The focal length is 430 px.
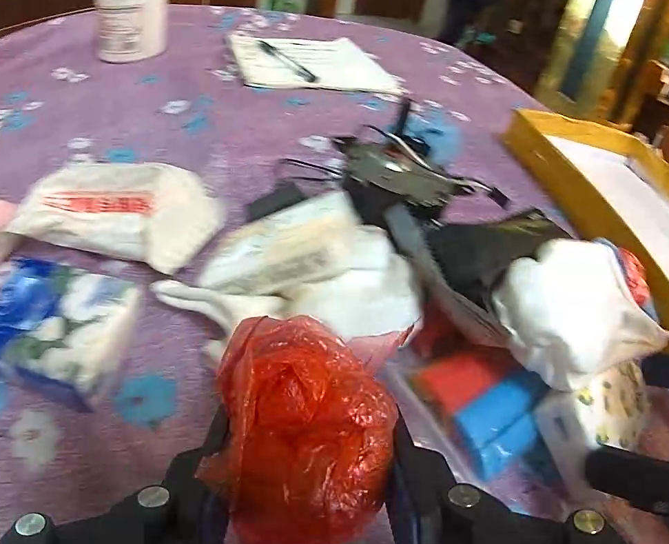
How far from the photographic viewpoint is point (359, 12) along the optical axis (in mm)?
4328

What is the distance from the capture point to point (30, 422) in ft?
0.433

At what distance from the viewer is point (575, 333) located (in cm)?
13.9

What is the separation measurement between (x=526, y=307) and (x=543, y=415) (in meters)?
0.049

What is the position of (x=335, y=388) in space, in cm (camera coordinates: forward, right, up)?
(9.8, 0.0, -2.7)

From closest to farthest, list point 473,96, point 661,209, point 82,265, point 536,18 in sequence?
point 82,265, point 661,209, point 473,96, point 536,18

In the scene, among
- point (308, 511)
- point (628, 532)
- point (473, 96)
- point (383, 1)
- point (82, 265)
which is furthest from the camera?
point (383, 1)

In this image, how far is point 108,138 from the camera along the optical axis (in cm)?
28.5

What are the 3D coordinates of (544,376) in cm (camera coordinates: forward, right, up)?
(14.6, 8.2, -3.9)

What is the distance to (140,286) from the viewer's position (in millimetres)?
191

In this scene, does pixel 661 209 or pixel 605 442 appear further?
pixel 661 209

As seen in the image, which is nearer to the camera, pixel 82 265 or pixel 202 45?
pixel 82 265

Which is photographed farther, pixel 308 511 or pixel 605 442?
pixel 605 442

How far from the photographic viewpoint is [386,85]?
44.5cm

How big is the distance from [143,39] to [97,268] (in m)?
0.356

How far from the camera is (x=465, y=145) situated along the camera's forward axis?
14.92 inches

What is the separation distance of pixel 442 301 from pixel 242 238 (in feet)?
0.305

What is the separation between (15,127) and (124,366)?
29.1cm

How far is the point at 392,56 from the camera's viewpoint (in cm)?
56.6

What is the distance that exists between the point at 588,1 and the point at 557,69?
1.506 feet

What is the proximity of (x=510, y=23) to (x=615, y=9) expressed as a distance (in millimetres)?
1788

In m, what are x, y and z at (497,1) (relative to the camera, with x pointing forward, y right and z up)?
(2.589, 1.268, 2.086)

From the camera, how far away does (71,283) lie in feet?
0.503
